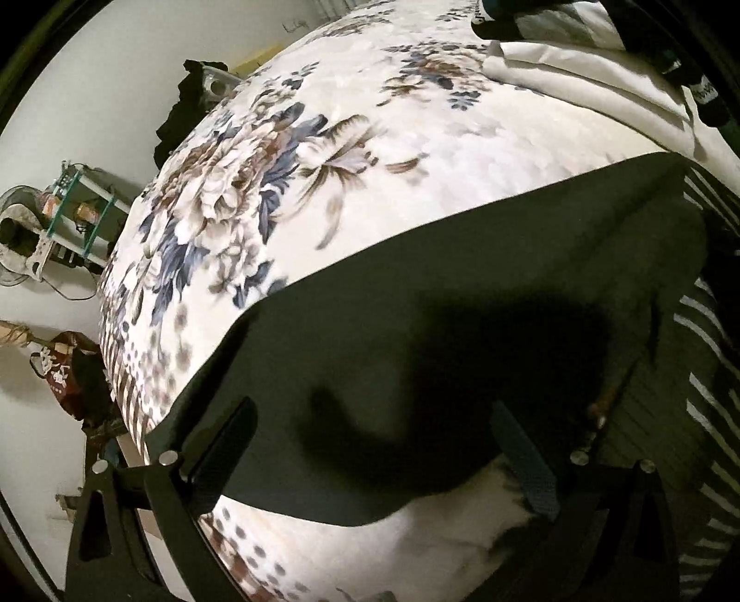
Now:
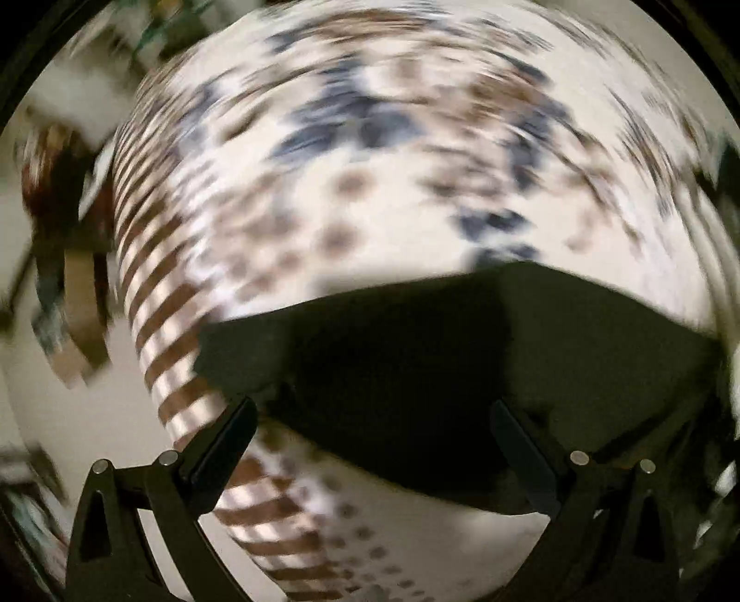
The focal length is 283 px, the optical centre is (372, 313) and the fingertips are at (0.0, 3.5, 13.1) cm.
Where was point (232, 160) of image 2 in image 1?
[139, 334]
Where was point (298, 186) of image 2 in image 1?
[163, 334]
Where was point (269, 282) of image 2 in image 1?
[168, 398]
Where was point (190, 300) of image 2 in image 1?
[148, 424]
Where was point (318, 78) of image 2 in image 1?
[160, 250]
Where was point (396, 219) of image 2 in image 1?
[199, 326]
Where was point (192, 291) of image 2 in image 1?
[147, 419]
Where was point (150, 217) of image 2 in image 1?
[123, 385]
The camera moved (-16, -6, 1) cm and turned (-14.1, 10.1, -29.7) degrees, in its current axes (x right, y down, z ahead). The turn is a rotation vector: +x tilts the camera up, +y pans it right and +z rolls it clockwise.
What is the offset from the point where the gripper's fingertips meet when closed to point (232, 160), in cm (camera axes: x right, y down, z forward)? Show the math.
Match in image 1: (139, 334)
Lens distortion: too large to triangulate
Depth ≈ 16.7 cm
Right of the camera ≈ -10.2 cm
Down from the camera ≈ -11.2 cm
From the fingertips = (right, down, depth) - fingertips = (-10.2, -11.2, 16.7) - (0.0, 3.5, 13.1) = (-10.2, -14.7, 3.6) cm
Between the fingers? no
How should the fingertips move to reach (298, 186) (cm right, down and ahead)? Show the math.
Match in image 1: (163, 334)
Lens distortion: too large to triangulate
Depth ≈ 15.6 cm
Right of the camera ≈ -4.5 cm
Down from the camera ≈ -7.7 cm
From the fingertips = (right, down, depth) - fingertips = (-4.5, -7.7, 15.6) - (0.0, 3.5, 13.1) = (-4.5, -11.2, 2.5) cm
Between the fingers? no
